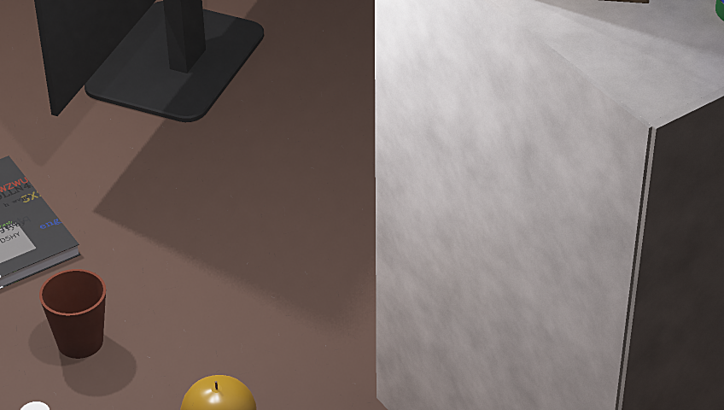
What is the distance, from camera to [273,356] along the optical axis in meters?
2.053

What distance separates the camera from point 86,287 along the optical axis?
80.90 inches

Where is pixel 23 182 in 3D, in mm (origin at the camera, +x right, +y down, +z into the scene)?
(-405, -27, 2247)

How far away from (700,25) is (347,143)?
89.2 centimetres

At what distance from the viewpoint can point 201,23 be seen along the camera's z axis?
2.420m

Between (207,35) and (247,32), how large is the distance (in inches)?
2.05

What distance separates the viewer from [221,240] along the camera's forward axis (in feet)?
7.197

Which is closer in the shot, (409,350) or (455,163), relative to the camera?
(455,163)

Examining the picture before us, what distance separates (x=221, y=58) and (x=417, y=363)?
27.44 inches

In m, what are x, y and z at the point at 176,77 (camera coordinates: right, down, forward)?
(-0.238, -0.164, 2.410)

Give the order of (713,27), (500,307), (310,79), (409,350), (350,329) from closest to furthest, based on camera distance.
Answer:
(713,27)
(500,307)
(409,350)
(350,329)
(310,79)

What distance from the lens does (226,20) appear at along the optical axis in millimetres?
2502

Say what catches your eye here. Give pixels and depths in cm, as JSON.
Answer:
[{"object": "cup", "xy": [75, 311], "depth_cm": 207.4}]

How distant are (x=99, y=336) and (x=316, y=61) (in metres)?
0.567

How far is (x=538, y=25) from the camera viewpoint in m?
1.484

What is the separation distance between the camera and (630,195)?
1.443 meters

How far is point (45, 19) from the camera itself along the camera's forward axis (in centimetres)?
207.9

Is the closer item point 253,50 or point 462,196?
point 462,196
